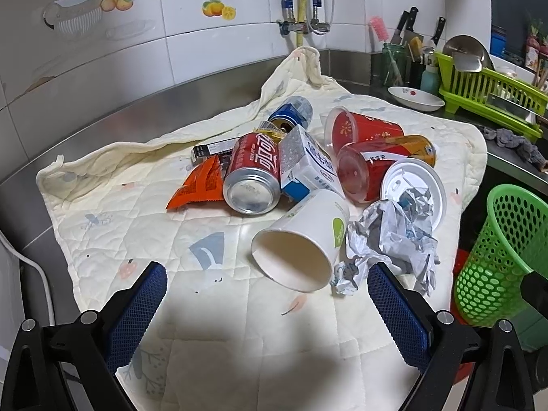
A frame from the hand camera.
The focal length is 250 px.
Would the claim 'the orange wrapper sits to the left of the blue can located at 295,112 from the camera's view' be a mistake? Answer in JSON. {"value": "no"}
In image coordinates where x increases rightward, what sign, negative or positive, does the horizontal displacement from the paper cup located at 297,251 to the orange wrapper have? Answer in JSON. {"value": "negative"}
